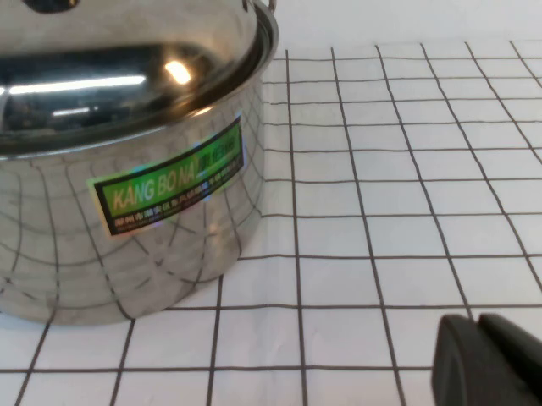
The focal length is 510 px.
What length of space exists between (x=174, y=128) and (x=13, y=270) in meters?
0.112

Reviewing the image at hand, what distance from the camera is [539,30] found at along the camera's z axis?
56.5 centimetres

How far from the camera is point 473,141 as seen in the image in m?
0.431

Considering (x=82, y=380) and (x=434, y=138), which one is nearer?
(x=82, y=380)

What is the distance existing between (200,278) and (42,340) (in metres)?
0.093

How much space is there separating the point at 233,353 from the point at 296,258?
0.080 meters

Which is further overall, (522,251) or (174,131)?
(522,251)

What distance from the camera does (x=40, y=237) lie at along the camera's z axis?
0.768 feet

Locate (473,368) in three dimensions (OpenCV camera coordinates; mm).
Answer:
(36, 27, 91)

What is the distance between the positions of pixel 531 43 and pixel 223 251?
1.479ft

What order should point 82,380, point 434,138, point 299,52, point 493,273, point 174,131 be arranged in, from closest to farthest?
point 174,131, point 82,380, point 493,273, point 434,138, point 299,52

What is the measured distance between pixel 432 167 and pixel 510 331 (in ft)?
1.038

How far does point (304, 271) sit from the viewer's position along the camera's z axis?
327mm

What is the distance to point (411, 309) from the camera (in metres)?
0.306

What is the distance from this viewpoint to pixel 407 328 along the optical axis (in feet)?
0.972

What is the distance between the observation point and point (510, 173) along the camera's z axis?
1.311ft

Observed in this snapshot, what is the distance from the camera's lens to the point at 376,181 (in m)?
0.394

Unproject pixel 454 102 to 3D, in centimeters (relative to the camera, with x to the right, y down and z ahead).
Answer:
(17.0, -10.2, 47.5)

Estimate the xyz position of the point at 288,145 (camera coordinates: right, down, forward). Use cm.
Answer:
(1.6, -5.8, 42.9)

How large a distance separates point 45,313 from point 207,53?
0.545 ft

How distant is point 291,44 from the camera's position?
56.0cm

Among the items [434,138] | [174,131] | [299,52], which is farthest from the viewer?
[299,52]
